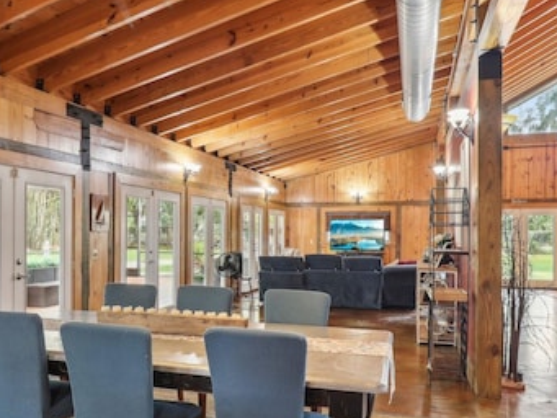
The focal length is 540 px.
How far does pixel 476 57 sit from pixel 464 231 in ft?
6.71

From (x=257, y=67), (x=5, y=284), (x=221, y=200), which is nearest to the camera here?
(x=5, y=284)

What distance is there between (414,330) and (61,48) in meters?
5.32

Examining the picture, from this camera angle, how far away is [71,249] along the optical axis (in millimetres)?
5064

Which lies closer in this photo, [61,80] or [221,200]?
[61,80]

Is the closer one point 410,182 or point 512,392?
point 512,392

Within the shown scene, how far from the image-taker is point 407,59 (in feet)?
16.2

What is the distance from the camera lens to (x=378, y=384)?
6.91ft

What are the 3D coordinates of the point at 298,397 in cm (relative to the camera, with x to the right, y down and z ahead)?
(7, 72, 206)

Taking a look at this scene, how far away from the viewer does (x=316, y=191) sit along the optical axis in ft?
44.5

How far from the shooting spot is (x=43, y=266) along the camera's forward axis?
4770 millimetres

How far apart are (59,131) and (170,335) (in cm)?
299

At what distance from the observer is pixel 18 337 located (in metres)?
2.32

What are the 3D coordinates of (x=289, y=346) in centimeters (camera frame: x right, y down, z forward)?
(4, 51, 200)

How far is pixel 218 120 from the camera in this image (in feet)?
24.6

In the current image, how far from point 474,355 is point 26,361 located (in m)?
3.52

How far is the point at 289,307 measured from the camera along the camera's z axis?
11.2ft

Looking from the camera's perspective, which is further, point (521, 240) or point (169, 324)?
point (521, 240)

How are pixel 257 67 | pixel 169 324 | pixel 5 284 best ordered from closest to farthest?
pixel 169 324 < pixel 5 284 < pixel 257 67

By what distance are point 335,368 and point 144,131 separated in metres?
5.05

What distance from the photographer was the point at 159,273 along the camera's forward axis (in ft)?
23.4

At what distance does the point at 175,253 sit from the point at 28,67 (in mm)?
3603

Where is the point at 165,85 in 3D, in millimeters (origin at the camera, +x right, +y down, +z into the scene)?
(-1272, -1375, 5912)
